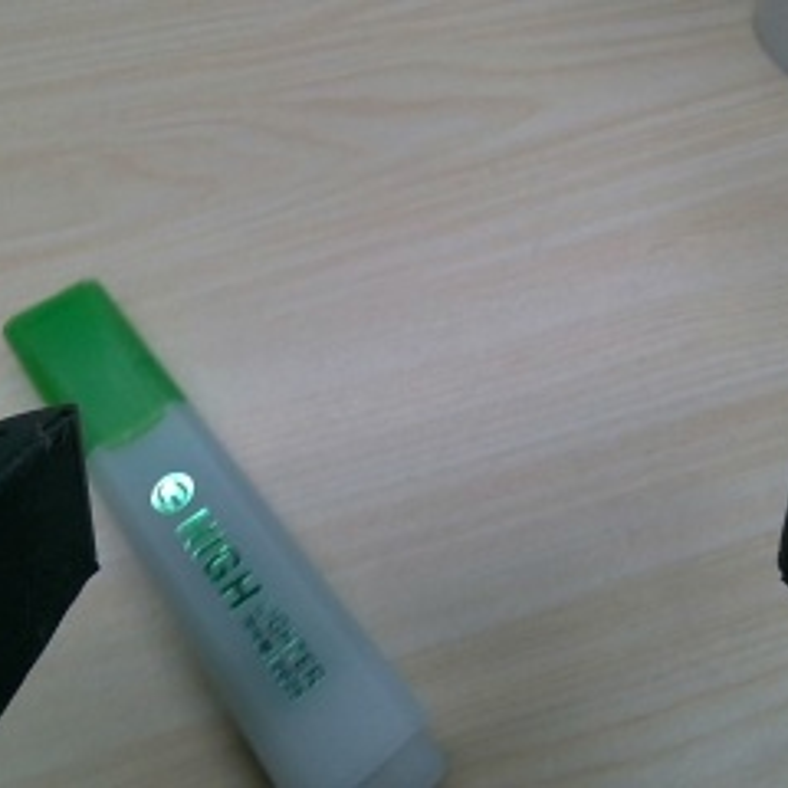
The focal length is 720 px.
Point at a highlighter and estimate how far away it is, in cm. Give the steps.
Pixel: (326, 710)
Edge pixels: (162, 589), (273, 519)
Size in pixels = √((273 − 162)² + (589 − 519)²) = 131 px
Actual size ≈ 2.2 cm
Distance from the camera = focal length × actual size ÷ size in pixels = 720 × 2.2 ÷ 131 = 12.1 cm
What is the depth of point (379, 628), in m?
0.131
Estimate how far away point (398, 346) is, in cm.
16.2
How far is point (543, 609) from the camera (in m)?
0.133
